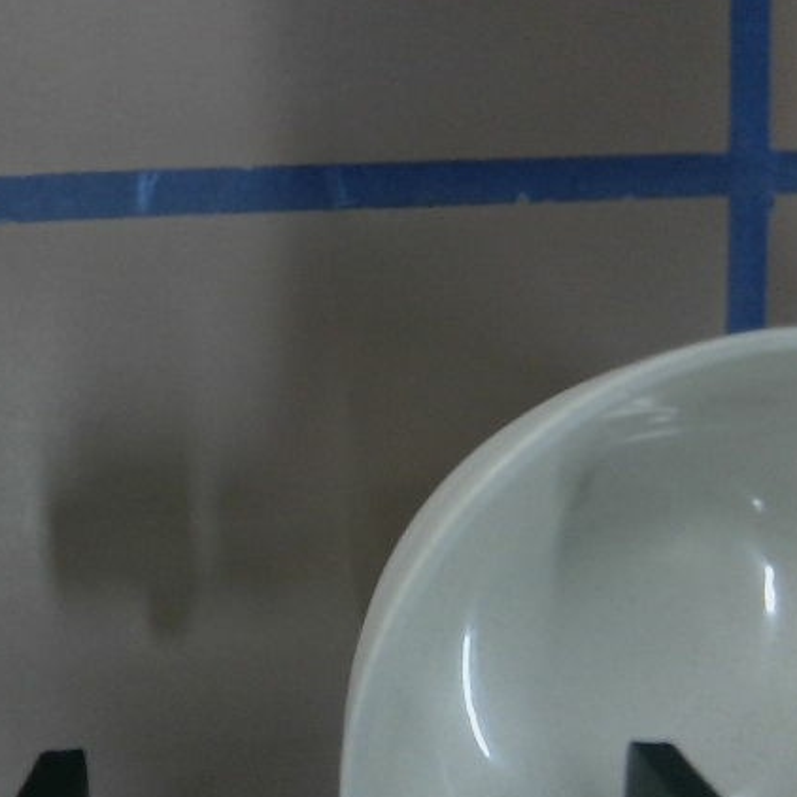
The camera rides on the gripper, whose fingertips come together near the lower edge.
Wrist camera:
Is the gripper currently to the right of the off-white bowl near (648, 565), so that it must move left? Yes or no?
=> No.
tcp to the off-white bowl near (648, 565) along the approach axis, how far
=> ~47mm.
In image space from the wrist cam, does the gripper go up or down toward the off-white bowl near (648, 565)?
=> Up.
